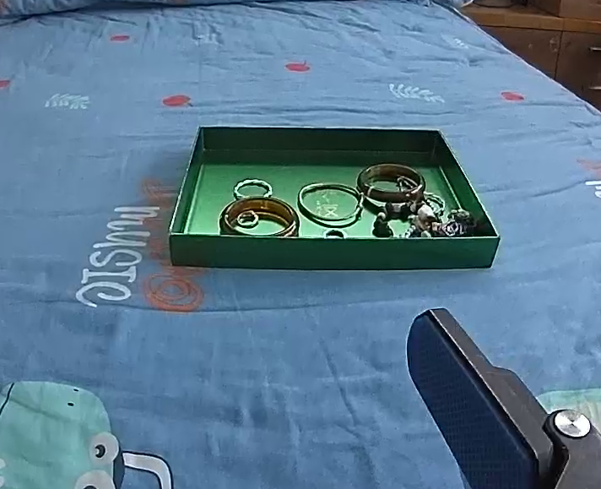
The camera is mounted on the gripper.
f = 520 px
Question: i need the depth for the spot at pixel [10, 218]
Answer: The picture puts the spot at pixel [10, 218] at a depth of 50 cm.

Question: what is distance of the spot at pixel [166, 143] to the camera
Answer: The distance from the camera to the spot at pixel [166, 143] comes out to 64 cm.

Question: i need the depth for the spot at pixel [150, 87]
Answer: From the viewpoint of this photo, the spot at pixel [150, 87] is 80 cm away.

Question: how far apart the spot at pixel [69, 347] and the spot at pixel [246, 176]
Answer: In the real scene, the spot at pixel [69, 347] and the spot at pixel [246, 176] are separated by 28 cm, point to point.

Question: From the camera's point of view, which is nearer: the spot at pixel [69, 347] or the spot at pixel [116, 236]?
Answer: Of the spot at pixel [69, 347] and the spot at pixel [116, 236], the one in front from the camera's view is the spot at pixel [69, 347].

Question: Looking at this photo, what's the depth of the spot at pixel [551, 326]?
Answer: In this image, the depth of the spot at pixel [551, 326] is roughly 41 cm.

Question: Report the depth value at the spot at pixel [246, 176].
Answer: The spot at pixel [246, 176] has a depth from the camera of 58 cm.

